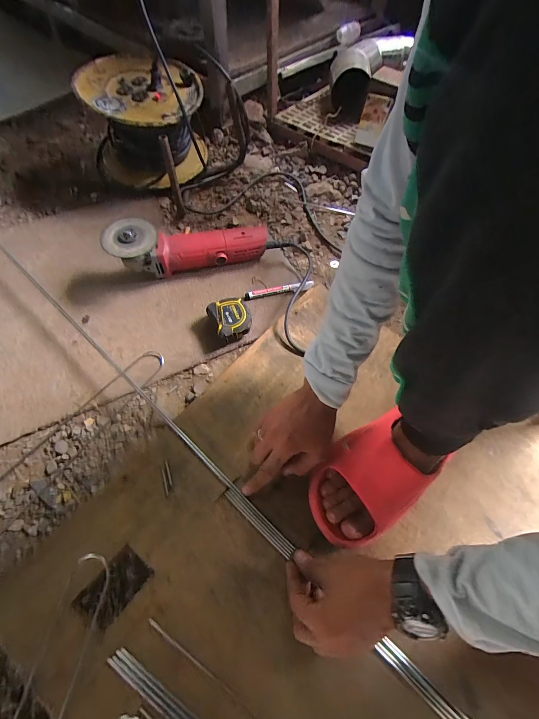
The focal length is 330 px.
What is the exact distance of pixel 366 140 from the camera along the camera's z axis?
2.609ft

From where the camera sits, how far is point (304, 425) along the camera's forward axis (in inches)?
16.07

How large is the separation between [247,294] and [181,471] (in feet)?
1.139

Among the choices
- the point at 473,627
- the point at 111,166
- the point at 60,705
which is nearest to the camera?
the point at 473,627

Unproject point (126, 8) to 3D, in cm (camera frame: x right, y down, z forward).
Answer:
(-22.2, -54.2, 50.7)

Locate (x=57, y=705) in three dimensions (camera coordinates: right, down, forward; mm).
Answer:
(-198, 323, 306)

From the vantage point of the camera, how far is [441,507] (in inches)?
18.07

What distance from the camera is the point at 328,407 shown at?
418mm

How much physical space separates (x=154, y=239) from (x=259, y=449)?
41.1 centimetres

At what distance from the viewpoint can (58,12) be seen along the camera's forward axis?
21.88 inches

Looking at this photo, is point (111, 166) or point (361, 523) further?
point (111, 166)

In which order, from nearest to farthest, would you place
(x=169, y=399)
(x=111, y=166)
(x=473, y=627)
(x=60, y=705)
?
(x=473, y=627) → (x=60, y=705) → (x=169, y=399) → (x=111, y=166)

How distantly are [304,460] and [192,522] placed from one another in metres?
0.162

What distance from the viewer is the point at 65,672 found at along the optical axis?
31.8 centimetres

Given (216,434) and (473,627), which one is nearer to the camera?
(473,627)

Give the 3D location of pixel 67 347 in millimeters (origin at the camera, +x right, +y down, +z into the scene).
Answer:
(-347, -21, 565)

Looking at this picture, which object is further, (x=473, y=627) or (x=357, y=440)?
(x=357, y=440)

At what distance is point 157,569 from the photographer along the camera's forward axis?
1.244 feet

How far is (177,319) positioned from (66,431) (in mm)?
255

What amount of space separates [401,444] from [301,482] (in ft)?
0.451

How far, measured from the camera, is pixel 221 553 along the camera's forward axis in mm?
398

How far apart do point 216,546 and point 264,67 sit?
3.708 feet

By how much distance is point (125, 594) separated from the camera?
35.8 centimetres
